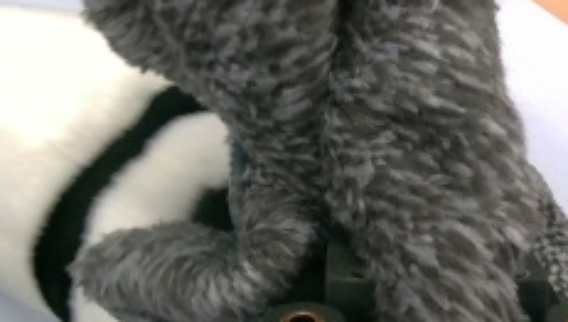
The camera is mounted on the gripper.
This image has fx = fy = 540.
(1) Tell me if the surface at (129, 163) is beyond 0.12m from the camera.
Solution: yes
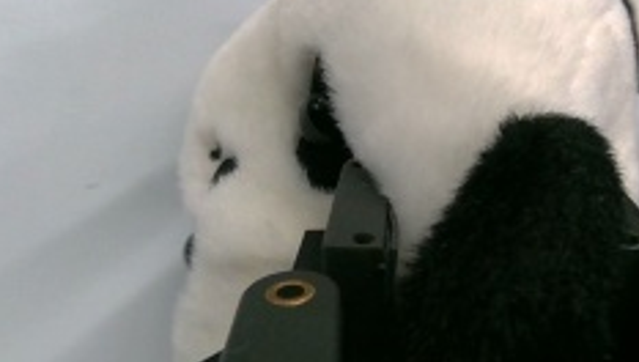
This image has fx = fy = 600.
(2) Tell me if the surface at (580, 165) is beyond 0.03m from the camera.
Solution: yes
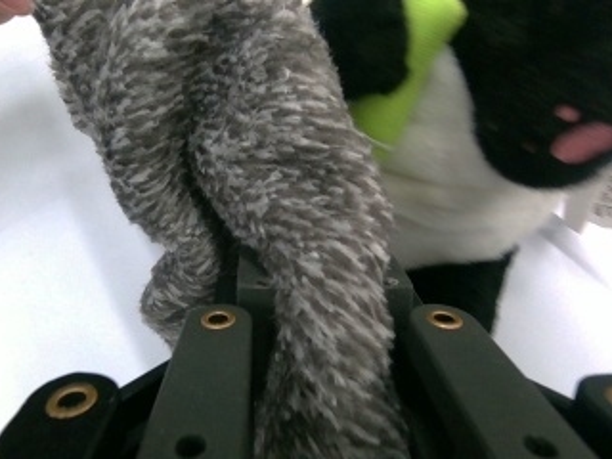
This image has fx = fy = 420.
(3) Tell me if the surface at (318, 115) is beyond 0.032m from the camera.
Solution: yes
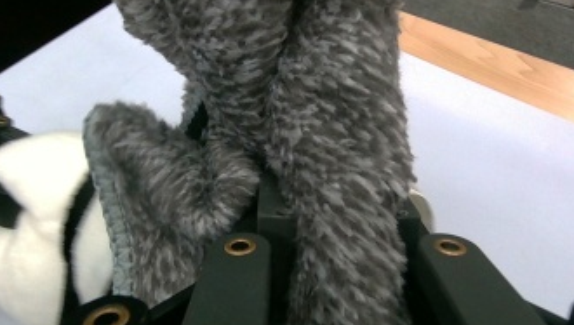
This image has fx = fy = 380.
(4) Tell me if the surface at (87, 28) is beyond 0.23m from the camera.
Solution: yes
